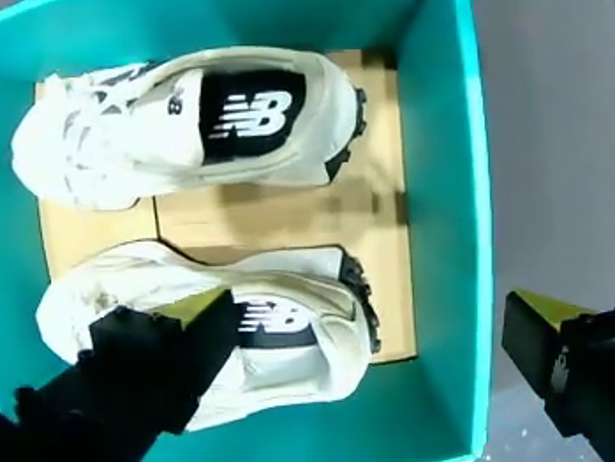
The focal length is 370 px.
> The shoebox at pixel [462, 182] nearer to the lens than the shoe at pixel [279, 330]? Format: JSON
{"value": true}
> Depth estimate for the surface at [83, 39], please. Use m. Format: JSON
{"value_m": 0.206}
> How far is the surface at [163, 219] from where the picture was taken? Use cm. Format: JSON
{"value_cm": 30.3}
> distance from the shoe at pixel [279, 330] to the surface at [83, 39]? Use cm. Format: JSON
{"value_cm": 25.3}
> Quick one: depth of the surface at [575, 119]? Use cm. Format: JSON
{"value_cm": 28.6}
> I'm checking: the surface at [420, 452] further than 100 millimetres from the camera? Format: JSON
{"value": true}
